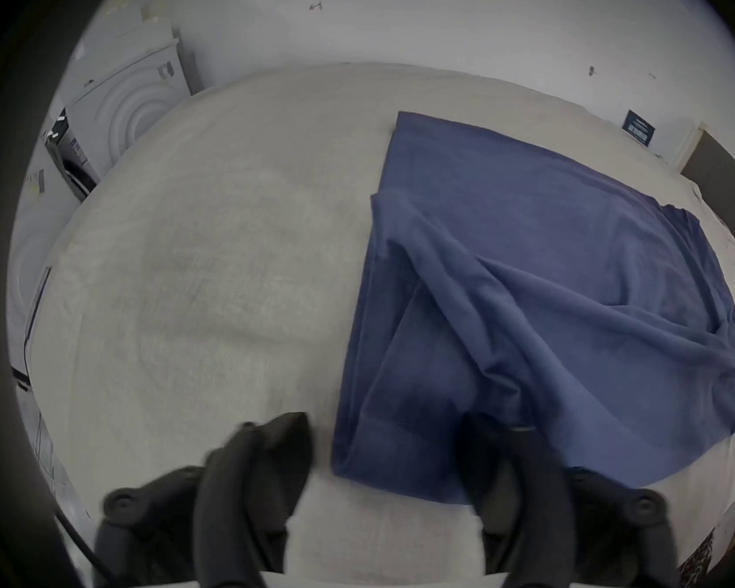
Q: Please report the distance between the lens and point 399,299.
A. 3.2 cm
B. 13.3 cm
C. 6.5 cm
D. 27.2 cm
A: B.
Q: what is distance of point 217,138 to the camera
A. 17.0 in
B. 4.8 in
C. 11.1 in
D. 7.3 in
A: C.
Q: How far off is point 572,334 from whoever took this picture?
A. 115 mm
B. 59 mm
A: A.
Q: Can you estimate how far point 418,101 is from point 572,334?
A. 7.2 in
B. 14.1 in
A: B.
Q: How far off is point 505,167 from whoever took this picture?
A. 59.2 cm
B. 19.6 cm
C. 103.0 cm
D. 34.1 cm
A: B.
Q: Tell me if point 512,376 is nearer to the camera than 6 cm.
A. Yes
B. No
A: B.
